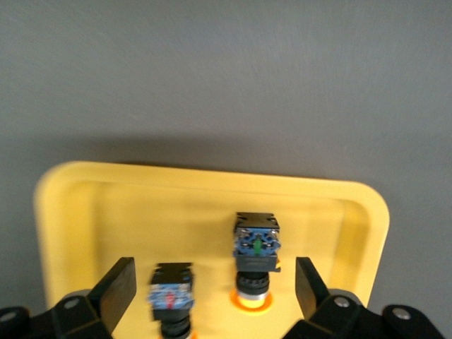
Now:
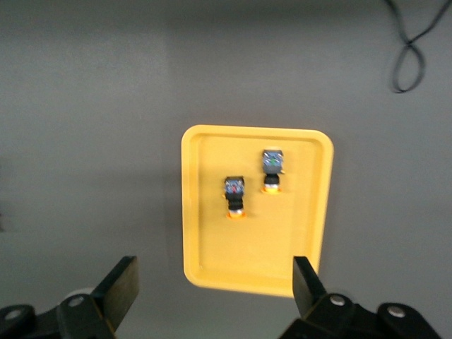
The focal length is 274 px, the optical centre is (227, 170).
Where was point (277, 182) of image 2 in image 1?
[265, 286]
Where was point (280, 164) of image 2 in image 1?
[272, 251]
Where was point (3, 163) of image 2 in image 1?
out of view
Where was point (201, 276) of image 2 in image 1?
out of view
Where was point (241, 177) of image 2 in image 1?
[188, 268]
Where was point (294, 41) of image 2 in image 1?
out of view
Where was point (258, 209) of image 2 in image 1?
[222, 320]
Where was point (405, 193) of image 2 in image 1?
out of view
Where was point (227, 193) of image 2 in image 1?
[156, 309]
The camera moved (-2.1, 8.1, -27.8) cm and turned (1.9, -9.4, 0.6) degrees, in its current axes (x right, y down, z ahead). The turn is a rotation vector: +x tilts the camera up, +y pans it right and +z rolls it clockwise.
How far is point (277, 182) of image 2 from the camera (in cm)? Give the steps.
In image 1: (265, 286)
Lens distortion: small
With the camera's turn undone = (265, 286) rotated by (-1.9, 9.4, -0.6) degrees = (315, 301)
Shift in y = 301 − 182 = 119 px
Pixels from centre = 301 − 170 = 131 px
Depth = (focal length × move down − pixels from centre × move ahead) ÷ shift = (274 × 8.1 − 131 × (-27.8)) ÷ 119 = (2219.4 − (-3641.8)) ÷ 119 = 5861.2 ÷ 119 = 49.3 cm
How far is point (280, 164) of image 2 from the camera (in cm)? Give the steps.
In image 1: (272, 251)
Lens distortion: small
With the camera's turn undone = (272, 251) rotated by (-1.9, 9.4, -0.6) degrees = (322, 264)
Shift in y = 264 − 164 = 100 px
Pixels from centre = 264 − 170 = 94 px
Depth = (focal length × move down − pixels from centre × move ahead) ÷ shift = (274 × 8.1 − 94 × (-27.8)) ÷ 100 = (2219.4 − (-2613.2)) ÷ 100 = 4832.6 ÷ 100 = 48.3 cm
